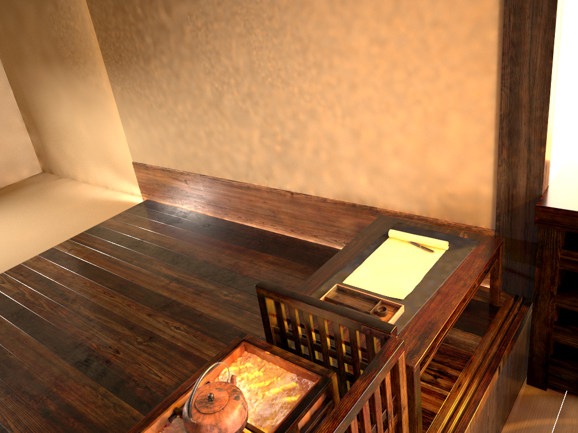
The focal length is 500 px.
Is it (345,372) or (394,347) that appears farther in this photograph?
(345,372)

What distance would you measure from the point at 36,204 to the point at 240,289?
8.64 ft

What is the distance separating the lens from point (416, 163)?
7.86 feet

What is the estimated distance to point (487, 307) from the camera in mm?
2287

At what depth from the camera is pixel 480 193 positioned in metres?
2.26

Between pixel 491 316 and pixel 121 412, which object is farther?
pixel 491 316

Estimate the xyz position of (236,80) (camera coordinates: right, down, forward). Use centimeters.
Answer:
(-30, -70, 290)

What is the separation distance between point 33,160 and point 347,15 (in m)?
4.05

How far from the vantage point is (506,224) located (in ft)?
7.31

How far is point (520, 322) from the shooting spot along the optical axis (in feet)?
7.12

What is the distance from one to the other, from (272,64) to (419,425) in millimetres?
1873

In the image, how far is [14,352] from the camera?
97.6 inches

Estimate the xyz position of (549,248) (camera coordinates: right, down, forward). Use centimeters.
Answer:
(107, 19, 206)

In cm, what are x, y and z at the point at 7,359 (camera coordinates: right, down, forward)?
(-137, 77, 244)

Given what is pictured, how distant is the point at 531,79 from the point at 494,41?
209 millimetres

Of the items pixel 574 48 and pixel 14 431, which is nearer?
pixel 14 431

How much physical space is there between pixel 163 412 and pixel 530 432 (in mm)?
1594

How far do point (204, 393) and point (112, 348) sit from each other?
41.5 inches

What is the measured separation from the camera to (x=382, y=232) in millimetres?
2364

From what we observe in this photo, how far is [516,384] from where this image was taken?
2.29 metres

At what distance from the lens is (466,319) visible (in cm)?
223

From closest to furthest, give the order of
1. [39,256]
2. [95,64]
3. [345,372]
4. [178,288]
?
1. [345,372]
2. [178,288]
3. [39,256]
4. [95,64]

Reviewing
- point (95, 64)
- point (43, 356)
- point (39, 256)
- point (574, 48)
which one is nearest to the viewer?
point (574, 48)
